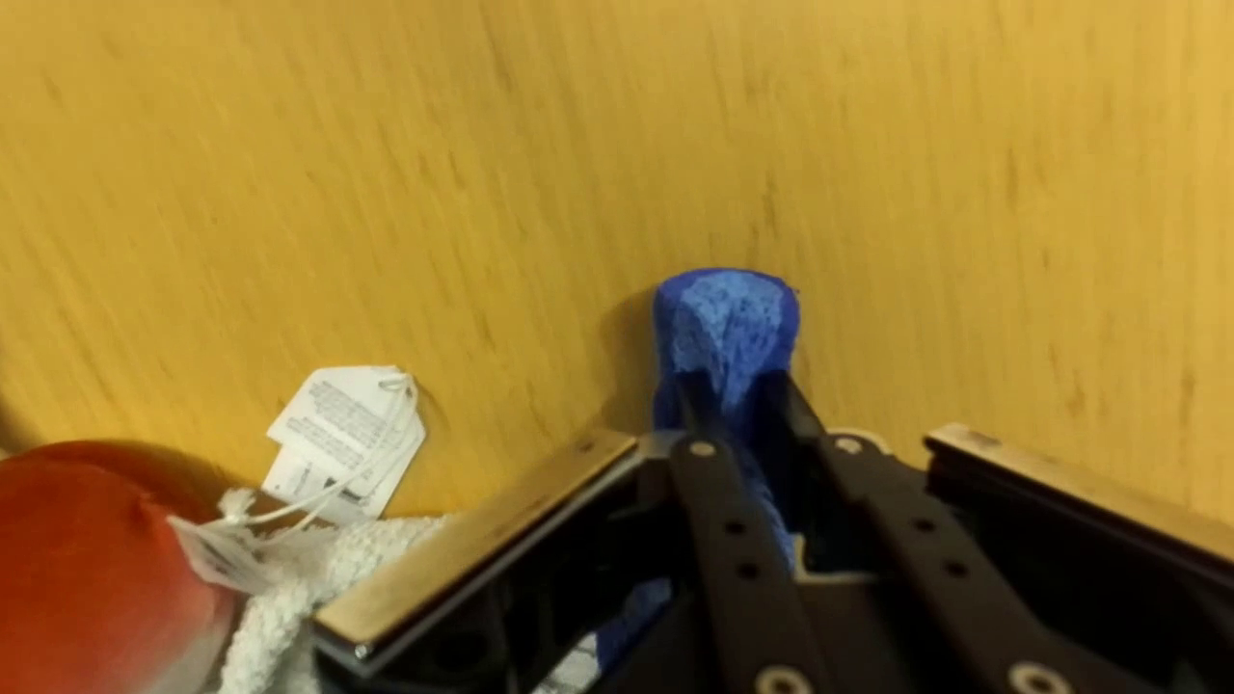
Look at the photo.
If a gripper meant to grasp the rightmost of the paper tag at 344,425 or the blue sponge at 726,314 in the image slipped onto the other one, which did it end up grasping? The paper tag.
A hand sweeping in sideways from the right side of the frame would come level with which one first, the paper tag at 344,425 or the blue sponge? The blue sponge.
